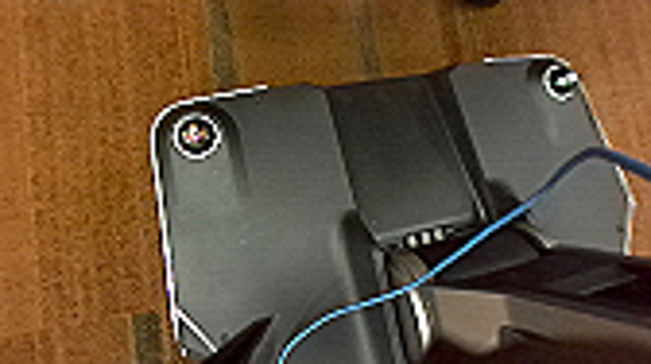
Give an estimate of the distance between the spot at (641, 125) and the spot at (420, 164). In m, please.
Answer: 0.870
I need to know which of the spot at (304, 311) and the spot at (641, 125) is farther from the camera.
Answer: spot at (641, 125)
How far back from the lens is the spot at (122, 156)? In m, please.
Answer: 0.666
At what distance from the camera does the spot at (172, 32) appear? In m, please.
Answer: 0.716
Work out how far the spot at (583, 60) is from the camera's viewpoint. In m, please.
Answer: 0.942
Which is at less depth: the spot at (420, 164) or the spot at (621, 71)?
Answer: spot at (420, 164)
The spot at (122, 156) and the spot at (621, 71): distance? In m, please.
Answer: 1.262
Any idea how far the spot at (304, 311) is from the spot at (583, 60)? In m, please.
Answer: 1.017
